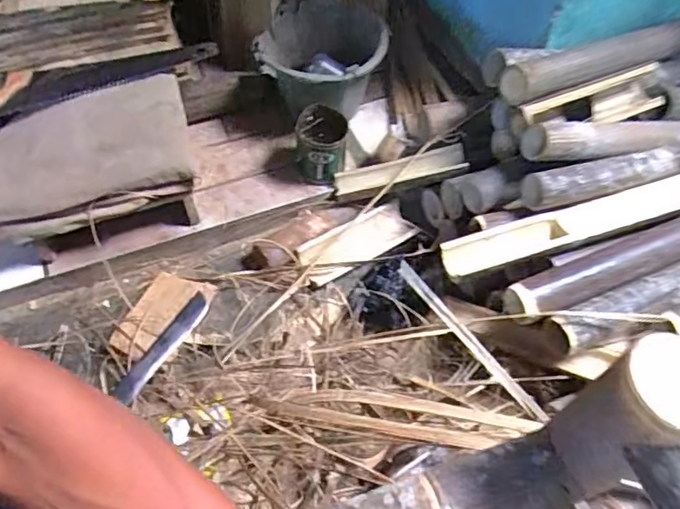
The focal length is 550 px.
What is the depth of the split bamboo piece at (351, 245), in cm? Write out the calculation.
Edges: (308, 281), (418, 227)
Physical size ≈ 23.1 cm
Size in the image = √((418 − 308)² + (281 − 227)²) = 123 px
Distance from the camera = focal length × physical size ÷ size in the image = 550 × 23.1 ÷ 123 = 103.3 cm
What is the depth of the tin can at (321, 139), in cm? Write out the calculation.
Edges: (322, 104), (314, 184)
Physical size ≈ 15.5 cm
Size in the image = √((322 − 314)² + (184 − 104)²) = 80 px
Distance from the camera = focal length × physical size ÷ size in the image = 550 × 15.5 ÷ 80 = 106.6 cm
